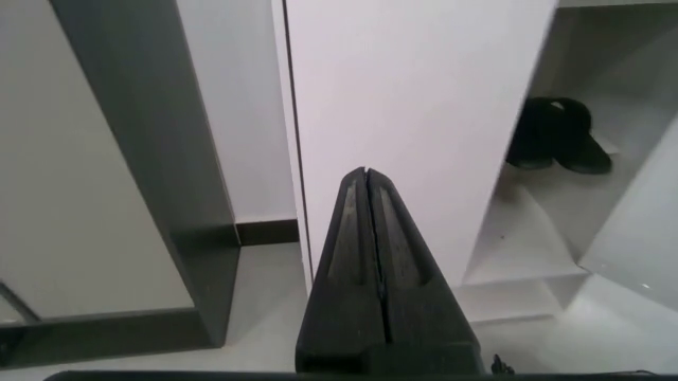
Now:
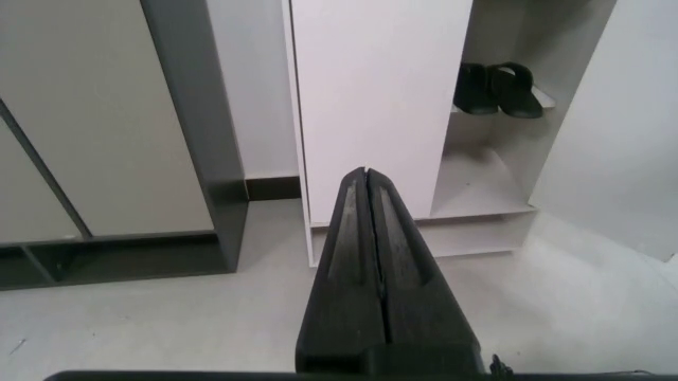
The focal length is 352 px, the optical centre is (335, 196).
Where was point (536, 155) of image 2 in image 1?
[591, 208]
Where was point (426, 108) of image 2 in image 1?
[467, 168]
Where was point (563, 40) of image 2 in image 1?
[636, 72]
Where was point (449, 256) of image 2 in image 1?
[479, 321]
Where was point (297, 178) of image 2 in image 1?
[296, 221]
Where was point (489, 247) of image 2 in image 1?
[527, 310]
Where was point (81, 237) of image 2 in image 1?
[23, 321]
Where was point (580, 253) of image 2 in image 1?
[633, 315]
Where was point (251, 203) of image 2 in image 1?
[244, 249]
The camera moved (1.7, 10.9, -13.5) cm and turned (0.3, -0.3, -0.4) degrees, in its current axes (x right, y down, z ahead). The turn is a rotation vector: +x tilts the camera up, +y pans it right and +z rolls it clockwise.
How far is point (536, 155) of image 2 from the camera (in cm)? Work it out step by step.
In image 1: (591, 208)
Lens distortion: small
With the camera's turn undone = (591, 208) rotated by (-0.3, 0.3, 0.4) degrees = (594, 212)
Shift in x = 594 − 536 = 58 px
Pixels from centre = 594 − 335 = 259 px
Depth = (focal length × move right − pixels from centre × move ahead) / shift = (352 × 1.7 − 259 × (-13.5)) / 58 = (598.4 − (-3496.5)) / 58 = 4094.9 / 58 = 70.6 cm
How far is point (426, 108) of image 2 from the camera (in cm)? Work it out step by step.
In image 1: (467, 168)
Lens distortion: small
With the camera's turn undone = (467, 168) rotated by (-0.3, 0.3, 0.4) degrees = (469, 171)
Shift in y = 171 − 108 = 63 px
Pixels from centre = 171 − 196 = -25 px
Depth = (focal length × move down − pixels from centre × move ahead) / shift = (352 × 10.9 − (-25) × (-13.5)) / 63 = (3836.8 − 337.5) / 63 = 3499.3 / 63 = 55.5 cm
